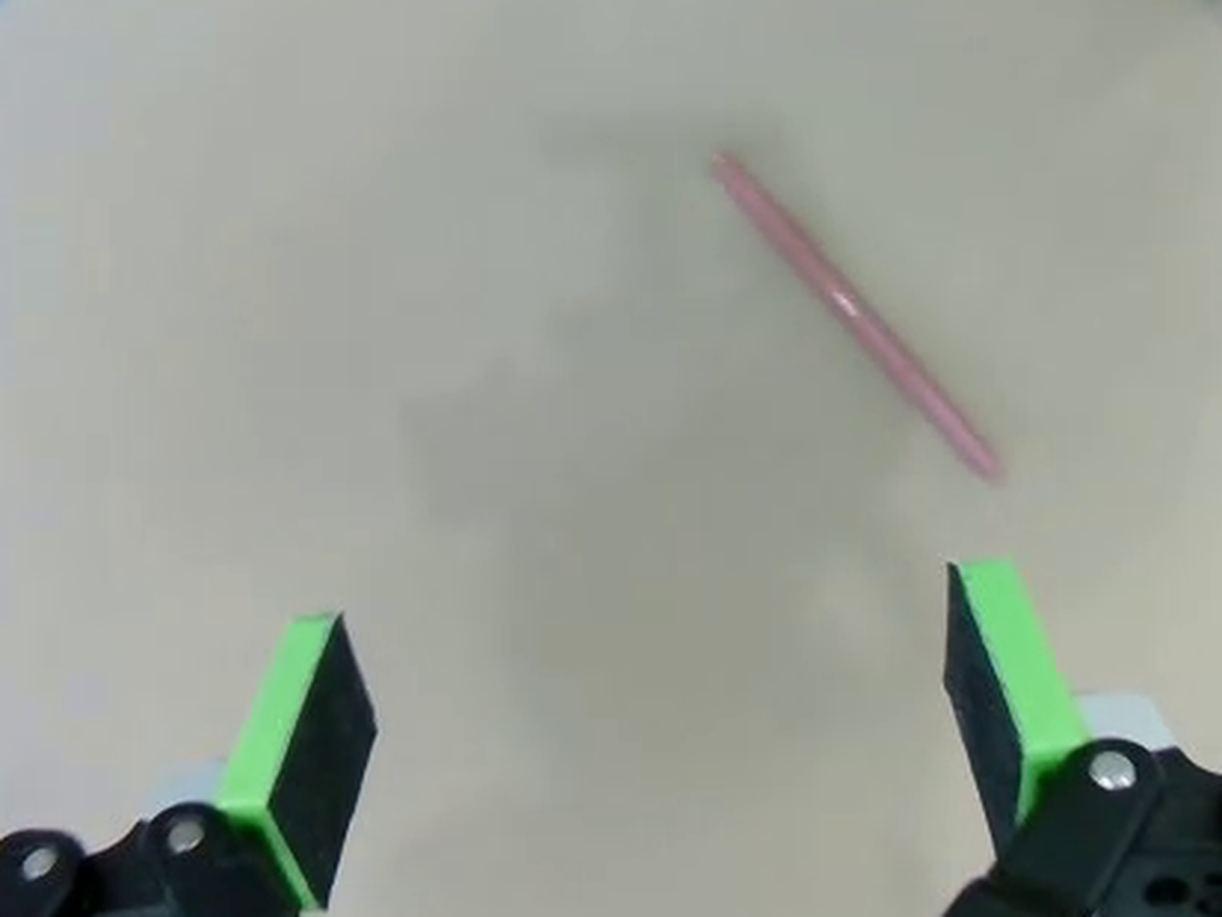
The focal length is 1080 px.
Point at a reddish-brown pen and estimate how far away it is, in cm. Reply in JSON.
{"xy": [859, 315], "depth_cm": 34.9}
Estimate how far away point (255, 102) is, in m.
0.362
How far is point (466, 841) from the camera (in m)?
0.367
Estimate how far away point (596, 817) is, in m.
0.363
